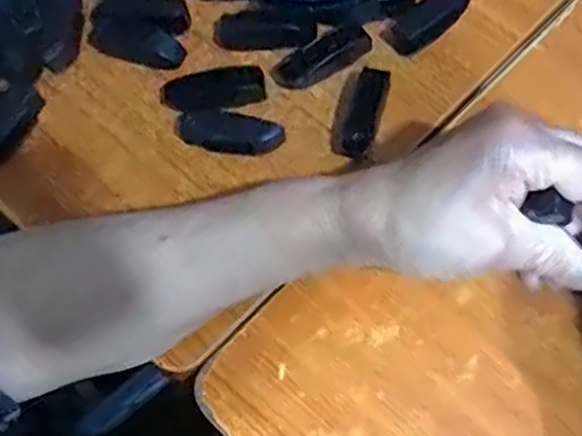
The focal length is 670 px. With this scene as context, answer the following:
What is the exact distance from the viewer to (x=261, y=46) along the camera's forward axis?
41.5 cm

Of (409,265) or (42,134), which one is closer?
(409,265)

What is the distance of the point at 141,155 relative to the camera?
0.384 metres

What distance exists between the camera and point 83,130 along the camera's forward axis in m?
0.402

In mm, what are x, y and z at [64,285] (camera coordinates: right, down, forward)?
(-99, 30, 303)

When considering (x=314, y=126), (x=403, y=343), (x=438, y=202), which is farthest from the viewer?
(x=314, y=126)

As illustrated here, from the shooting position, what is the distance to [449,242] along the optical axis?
0.280 m

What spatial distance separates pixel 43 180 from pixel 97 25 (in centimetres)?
10.4

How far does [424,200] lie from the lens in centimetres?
28.5

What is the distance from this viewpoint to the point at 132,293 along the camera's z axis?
11.96 inches

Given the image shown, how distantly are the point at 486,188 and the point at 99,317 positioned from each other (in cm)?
17.8

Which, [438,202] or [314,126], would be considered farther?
[314,126]

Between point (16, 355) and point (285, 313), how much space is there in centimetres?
12.2

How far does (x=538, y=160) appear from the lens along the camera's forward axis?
0.883ft

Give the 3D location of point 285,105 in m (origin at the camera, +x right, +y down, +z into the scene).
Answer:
(-0.002, -0.064, 0.394)

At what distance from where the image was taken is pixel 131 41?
1.387ft

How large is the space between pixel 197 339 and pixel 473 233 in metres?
0.147

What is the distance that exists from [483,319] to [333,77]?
16.8 cm

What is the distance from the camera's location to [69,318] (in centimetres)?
30.3

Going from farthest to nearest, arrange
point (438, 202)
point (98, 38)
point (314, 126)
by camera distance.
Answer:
point (98, 38)
point (314, 126)
point (438, 202)

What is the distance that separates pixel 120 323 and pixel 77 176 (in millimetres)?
115

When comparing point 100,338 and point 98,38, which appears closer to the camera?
point 100,338

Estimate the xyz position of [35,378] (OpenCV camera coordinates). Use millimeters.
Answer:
(-113, 72, 304)
